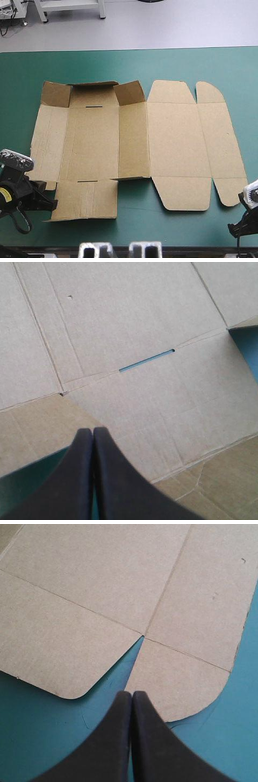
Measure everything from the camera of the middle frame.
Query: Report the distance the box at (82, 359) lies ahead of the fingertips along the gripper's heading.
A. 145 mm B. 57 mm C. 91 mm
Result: A.
